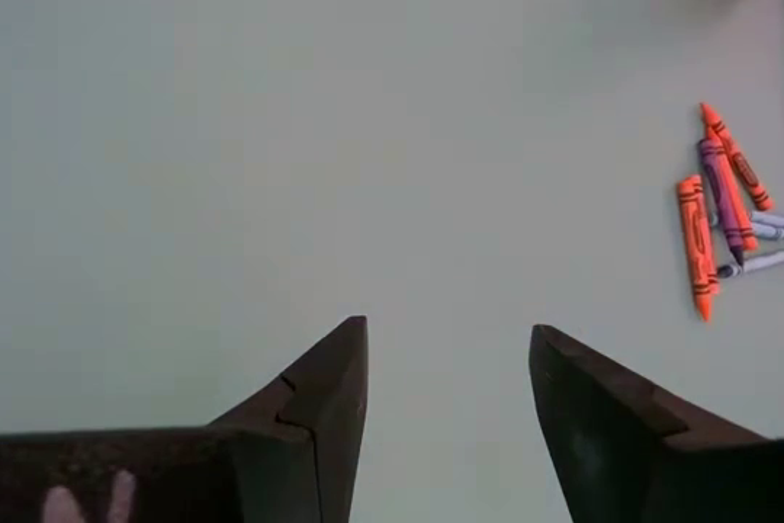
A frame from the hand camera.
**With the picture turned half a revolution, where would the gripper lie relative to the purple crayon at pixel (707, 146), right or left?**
right

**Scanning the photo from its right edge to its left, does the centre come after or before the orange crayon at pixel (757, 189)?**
after

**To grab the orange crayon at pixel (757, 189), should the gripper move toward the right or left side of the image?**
right

